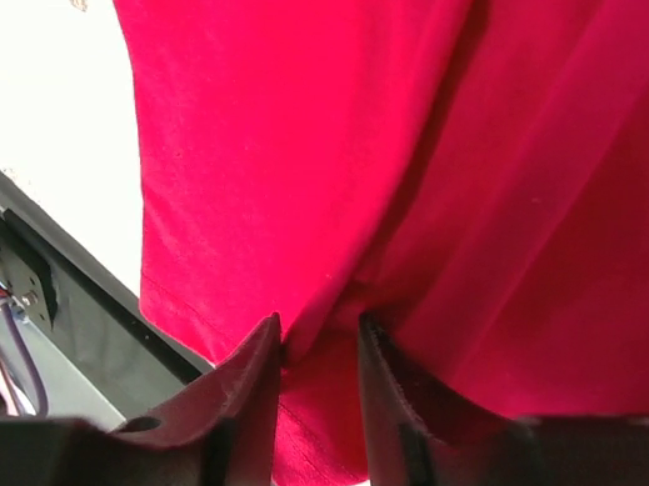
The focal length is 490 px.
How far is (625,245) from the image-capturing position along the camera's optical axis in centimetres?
9.4

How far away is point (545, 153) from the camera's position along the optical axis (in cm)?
9.4

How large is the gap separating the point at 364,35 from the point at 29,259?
11.55 inches

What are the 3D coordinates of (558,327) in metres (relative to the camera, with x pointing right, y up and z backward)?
(0.053, -0.019, -0.109)

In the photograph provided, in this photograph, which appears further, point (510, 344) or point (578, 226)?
point (510, 344)

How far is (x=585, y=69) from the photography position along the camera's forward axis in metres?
0.085

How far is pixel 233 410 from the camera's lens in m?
0.079

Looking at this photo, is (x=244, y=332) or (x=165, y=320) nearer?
(x=244, y=332)

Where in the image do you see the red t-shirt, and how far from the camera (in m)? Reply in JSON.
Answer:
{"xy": [428, 123], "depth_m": 0.108}

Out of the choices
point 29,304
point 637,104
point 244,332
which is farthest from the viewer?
point 29,304

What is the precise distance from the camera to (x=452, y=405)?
81 mm

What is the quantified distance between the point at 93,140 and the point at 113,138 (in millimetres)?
18

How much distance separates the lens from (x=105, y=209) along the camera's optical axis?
0.231m

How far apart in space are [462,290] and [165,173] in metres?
0.108

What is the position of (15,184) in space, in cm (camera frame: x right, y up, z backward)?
(-18.4, 3.5, -29.0)

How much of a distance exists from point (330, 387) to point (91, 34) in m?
0.147

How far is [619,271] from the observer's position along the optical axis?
9.7 centimetres

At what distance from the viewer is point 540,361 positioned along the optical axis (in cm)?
11.5
